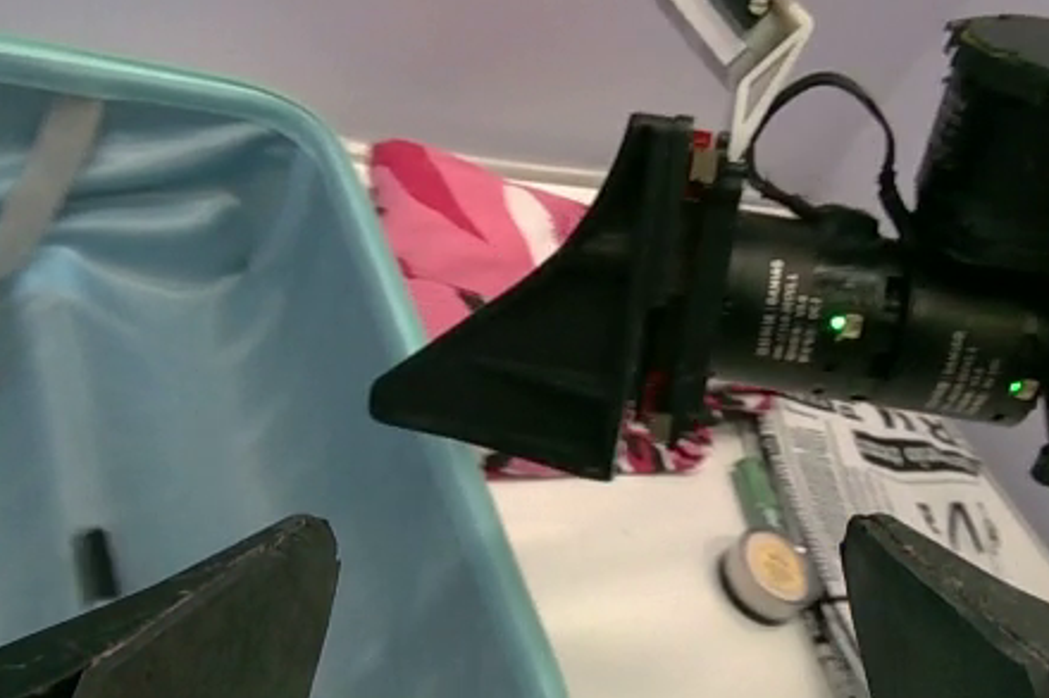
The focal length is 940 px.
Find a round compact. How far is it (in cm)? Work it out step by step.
Position in the image: (768, 577)
Endpoints: (736, 541), (798, 613)
Apparent size = √((798 − 736)² + (613 − 541)²) = 95 px
Actual size ≈ 6.0 cm
Distance from the camera = focal length × actual size ÷ apparent size = 940 × 6.0 ÷ 95 = 59.4 cm
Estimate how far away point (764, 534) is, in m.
0.621
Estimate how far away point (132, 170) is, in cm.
48.8
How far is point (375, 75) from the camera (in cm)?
68.8
